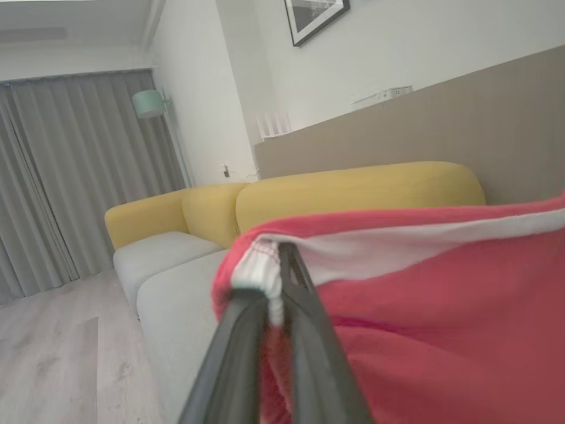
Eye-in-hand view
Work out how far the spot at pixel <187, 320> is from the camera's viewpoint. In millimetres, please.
around 868 millimetres
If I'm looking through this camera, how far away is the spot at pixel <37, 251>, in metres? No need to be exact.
around 2.81 metres
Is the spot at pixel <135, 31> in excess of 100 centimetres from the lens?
yes
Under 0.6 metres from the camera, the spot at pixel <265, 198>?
no
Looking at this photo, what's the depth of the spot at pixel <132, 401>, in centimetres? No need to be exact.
around 105 centimetres
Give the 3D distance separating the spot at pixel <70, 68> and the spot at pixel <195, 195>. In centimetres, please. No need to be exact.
around 215 centimetres
